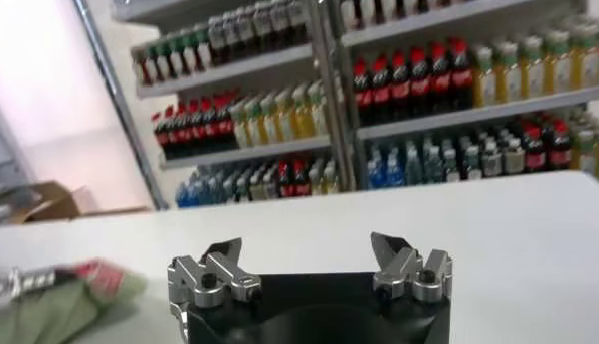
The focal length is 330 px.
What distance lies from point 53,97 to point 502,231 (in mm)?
2973

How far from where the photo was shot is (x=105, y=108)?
2.37m

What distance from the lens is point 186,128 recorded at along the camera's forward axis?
5.077 feet

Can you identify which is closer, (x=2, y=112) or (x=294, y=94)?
(x=294, y=94)

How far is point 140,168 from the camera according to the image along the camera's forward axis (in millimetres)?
1591

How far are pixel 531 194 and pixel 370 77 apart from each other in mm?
879

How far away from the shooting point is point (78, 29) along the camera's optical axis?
2.19 meters

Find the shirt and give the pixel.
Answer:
(53, 304)

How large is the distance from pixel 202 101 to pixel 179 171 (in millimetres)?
929

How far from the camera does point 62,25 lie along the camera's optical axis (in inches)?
86.94

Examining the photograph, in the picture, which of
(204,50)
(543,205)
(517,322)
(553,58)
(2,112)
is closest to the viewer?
(517,322)

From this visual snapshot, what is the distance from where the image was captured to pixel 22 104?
2.56 m

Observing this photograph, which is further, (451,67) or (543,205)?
(451,67)

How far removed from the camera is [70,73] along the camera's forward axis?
7.664 ft

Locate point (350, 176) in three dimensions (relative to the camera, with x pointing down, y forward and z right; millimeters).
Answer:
(18, 1333, 203)

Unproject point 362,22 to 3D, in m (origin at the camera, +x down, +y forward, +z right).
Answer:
(-0.558, 1.243, 0.236)

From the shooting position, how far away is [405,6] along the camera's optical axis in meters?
1.18

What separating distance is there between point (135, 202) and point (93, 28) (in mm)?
1275
